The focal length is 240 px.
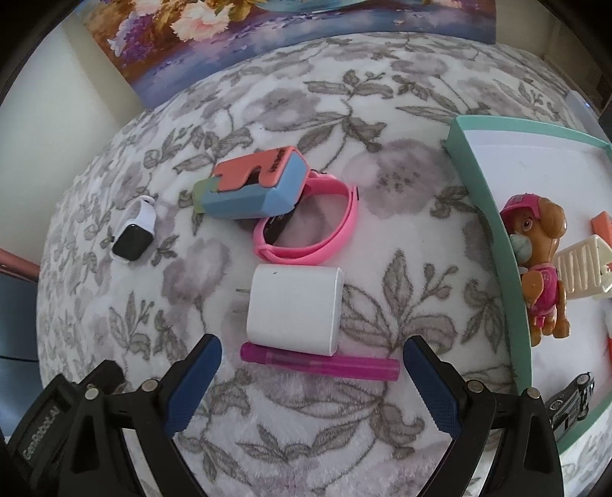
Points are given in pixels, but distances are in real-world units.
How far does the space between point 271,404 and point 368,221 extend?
12.4 cm

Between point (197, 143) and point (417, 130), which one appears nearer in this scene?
point (417, 130)

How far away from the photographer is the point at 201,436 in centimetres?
12.6

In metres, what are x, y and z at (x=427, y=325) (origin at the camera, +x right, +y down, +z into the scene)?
(0.063, 0.031, 0.114)

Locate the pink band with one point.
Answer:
[306,233]

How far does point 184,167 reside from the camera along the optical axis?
0.184 metres

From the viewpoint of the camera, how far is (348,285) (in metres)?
0.129

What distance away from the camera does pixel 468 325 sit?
10.8 cm

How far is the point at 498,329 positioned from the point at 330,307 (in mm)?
103

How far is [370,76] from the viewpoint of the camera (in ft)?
0.537

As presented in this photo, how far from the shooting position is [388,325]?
0.119 m

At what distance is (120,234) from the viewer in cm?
14.7

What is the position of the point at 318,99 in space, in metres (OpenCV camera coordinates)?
(0.007, -0.149, 0.167)

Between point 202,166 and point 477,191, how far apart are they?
0.687ft

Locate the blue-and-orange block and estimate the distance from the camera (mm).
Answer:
(252, 187), 116 mm

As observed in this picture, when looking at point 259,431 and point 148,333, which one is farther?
point 148,333

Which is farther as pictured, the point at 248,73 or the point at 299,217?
the point at 248,73

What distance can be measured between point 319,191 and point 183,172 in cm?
13.8

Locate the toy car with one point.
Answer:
(570, 405)

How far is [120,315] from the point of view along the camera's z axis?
0.167m
